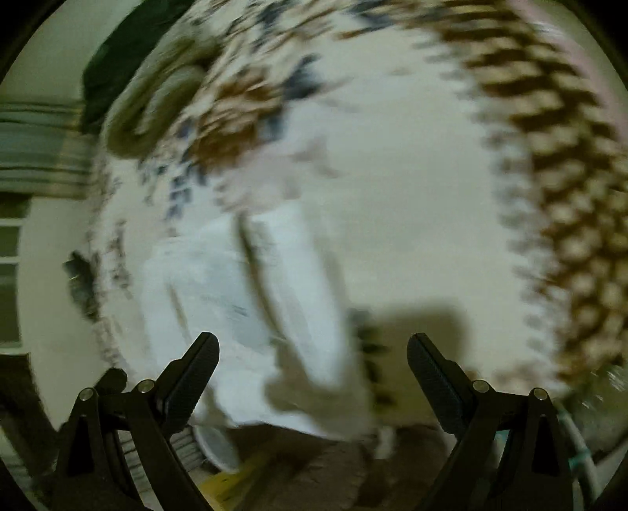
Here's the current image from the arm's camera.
the surface at (237, 175)–the bedspread at (412, 197) distance (cm): 13.7
the surface at (421, 232)–the surface at (224, 380) distance (cm): 22.7
the surface at (175, 337)–the surface at (303, 356) distance (cm): 18.8
the surface at (451, 102)–the surface at (484, 155) distance (cm): 3.8
camera proximity the bedspread at (412, 197) vs the surface at (303, 356): bedspread at (412, 197)
deeper object, the surface at (421, 232) vs the surface at (175, 337): surface at (175, 337)
